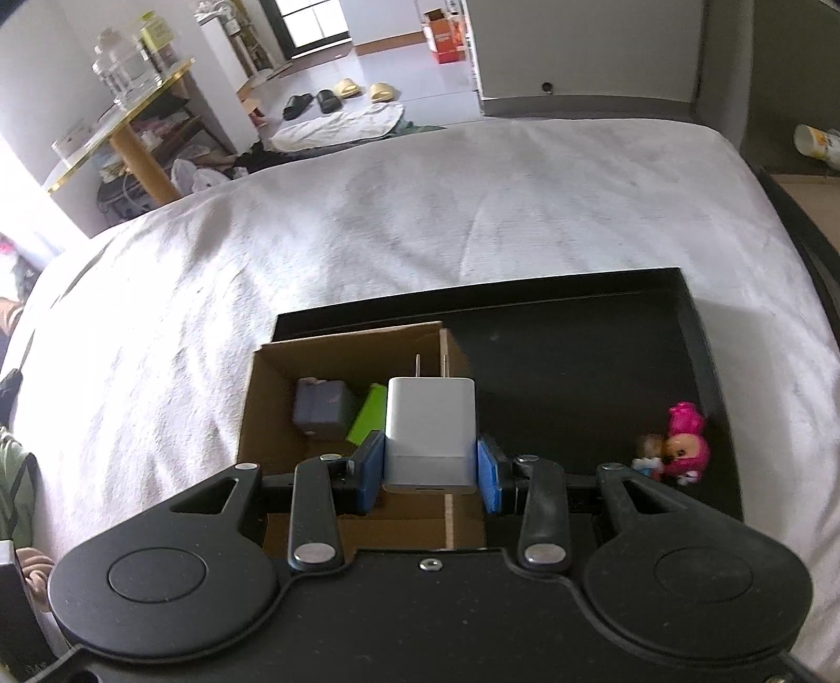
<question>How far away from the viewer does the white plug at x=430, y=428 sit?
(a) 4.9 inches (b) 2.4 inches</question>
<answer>a</answer>
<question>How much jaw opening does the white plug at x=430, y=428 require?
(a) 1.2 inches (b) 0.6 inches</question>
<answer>a</answer>
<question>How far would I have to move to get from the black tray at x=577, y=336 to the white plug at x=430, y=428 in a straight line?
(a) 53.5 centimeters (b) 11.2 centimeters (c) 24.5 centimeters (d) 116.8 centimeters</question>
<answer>c</answer>
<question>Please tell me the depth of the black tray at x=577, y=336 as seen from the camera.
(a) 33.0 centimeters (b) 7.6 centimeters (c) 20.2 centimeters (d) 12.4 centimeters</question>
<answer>a</answer>
